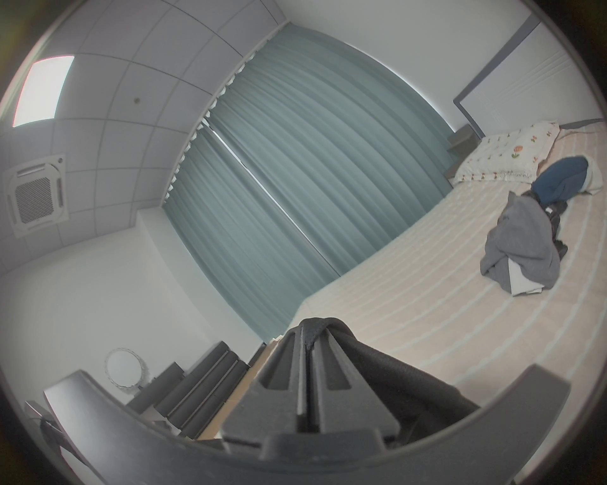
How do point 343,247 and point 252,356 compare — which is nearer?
point 343,247

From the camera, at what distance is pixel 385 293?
0.628 m

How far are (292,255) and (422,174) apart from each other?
1434 millimetres

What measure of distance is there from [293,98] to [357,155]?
860 mm

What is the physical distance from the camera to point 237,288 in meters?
2.095

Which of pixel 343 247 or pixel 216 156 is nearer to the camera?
pixel 343 247

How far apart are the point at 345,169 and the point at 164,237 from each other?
8.738ft

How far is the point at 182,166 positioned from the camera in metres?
1.917

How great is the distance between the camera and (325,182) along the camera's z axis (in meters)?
1.391

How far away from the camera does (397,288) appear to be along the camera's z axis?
0.593 metres

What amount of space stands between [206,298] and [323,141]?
241.9 centimetres

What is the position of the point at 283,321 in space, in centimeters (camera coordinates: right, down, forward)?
(-25.0, 101.8, 199.4)

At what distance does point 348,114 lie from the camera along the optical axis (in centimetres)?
117.1

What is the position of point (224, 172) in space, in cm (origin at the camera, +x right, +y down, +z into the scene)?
(-90.8, -81.5, 169.6)

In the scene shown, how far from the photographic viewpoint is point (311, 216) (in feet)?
4.967

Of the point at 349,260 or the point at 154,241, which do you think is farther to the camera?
the point at 154,241

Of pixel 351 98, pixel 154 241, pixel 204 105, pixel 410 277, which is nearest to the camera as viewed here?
pixel 410 277

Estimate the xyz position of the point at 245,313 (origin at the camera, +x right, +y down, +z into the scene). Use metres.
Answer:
(-0.841, 1.021, 2.194)

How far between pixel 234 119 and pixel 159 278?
2350mm

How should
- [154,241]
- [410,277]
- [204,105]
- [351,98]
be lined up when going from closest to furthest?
1. [410,277]
2. [351,98]
3. [204,105]
4. [154,241]

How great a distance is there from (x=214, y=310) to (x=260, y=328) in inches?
27.74

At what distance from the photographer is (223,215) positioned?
1.849m

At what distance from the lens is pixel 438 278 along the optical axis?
450 millimetres
